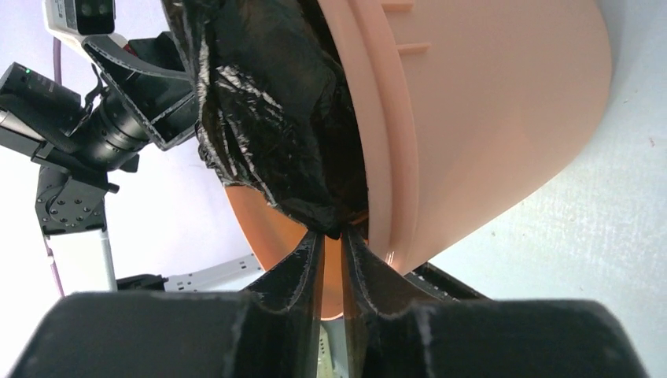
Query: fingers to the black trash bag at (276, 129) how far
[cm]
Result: about 5.0 centimeters
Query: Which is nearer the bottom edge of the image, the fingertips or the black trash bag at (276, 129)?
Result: the fingertips
